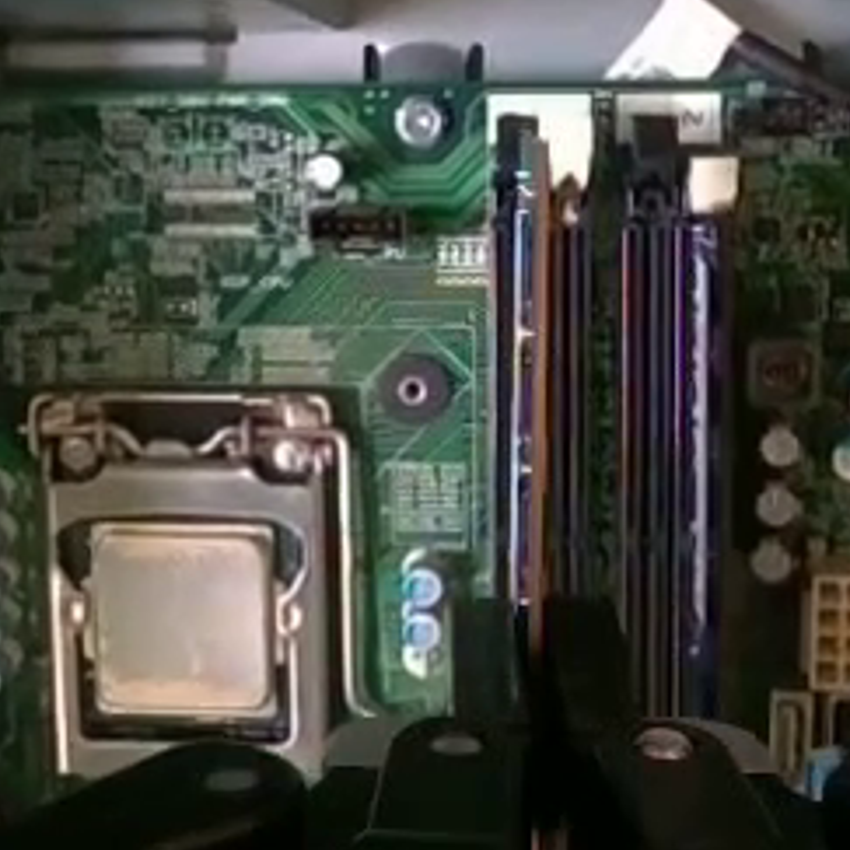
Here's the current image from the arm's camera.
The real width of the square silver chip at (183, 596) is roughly 32 mm.
